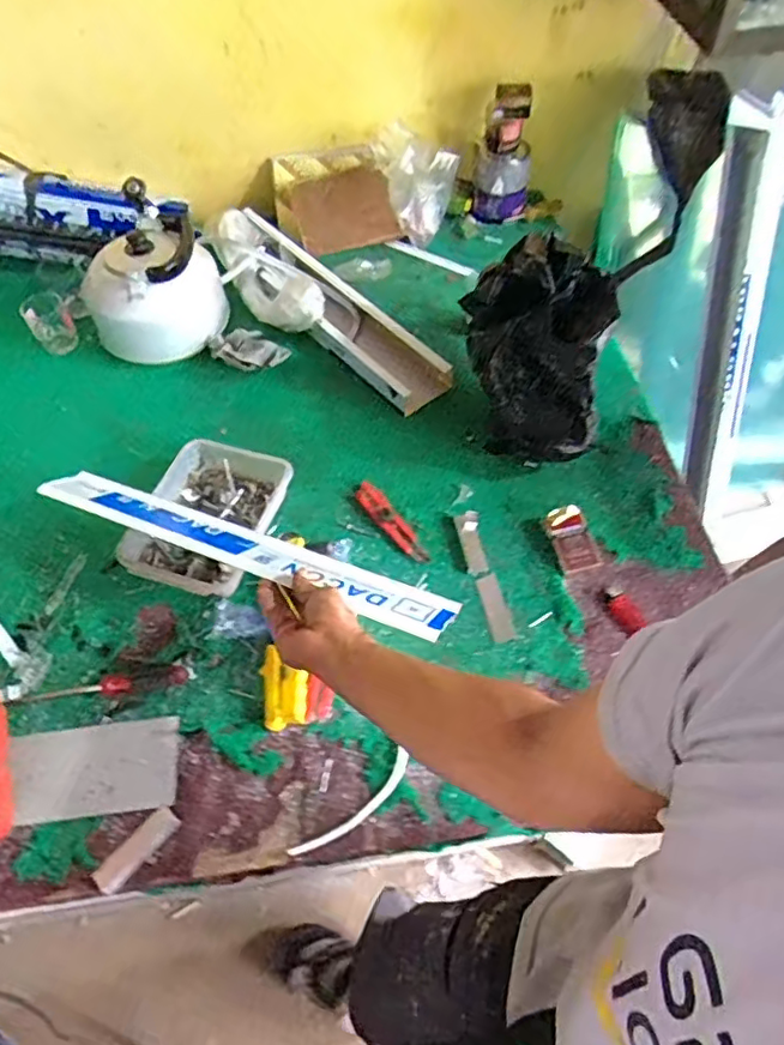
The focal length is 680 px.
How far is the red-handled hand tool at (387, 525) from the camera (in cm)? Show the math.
Opposite edges: (358, 485), (424, 562)
Actual size across the line of sight ≈ 14.4 cm
Size in the image = √((424 − 358)² + (562 − 485)²) = 101 px
Depth = focal length × actual size ÷ size in the image = 680 × 14.4 ÷ 101 = 97.0 cm
